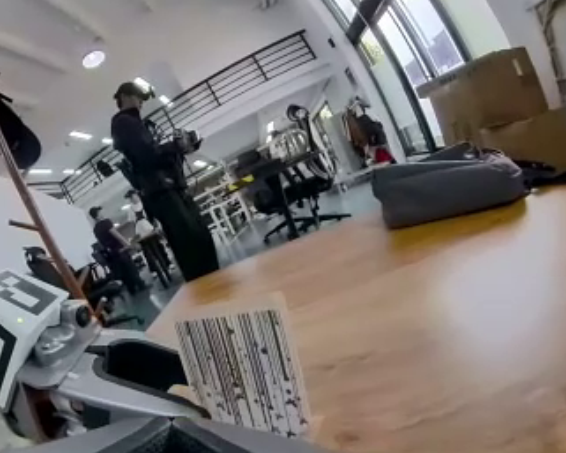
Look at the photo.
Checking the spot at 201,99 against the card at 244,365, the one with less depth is the card at 244,365.
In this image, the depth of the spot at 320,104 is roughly 7.3 m.
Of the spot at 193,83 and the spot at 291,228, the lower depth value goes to the spot at 291,228.
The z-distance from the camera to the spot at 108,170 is 5.7 m.
